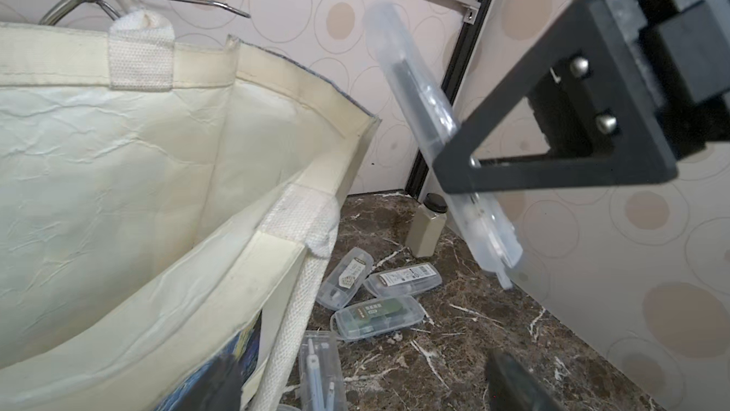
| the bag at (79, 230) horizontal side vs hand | Left. |
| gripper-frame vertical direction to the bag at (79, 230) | Down. |
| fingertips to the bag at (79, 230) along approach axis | 16 cm. |
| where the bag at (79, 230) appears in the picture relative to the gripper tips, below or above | Above. |
